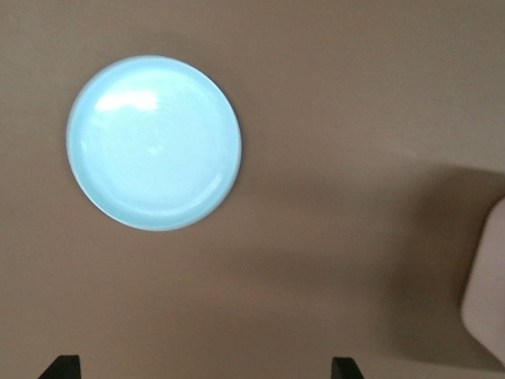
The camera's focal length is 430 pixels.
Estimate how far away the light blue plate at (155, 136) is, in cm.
46.7
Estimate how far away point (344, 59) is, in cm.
47.4
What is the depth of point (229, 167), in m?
0.48
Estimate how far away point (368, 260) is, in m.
0.52
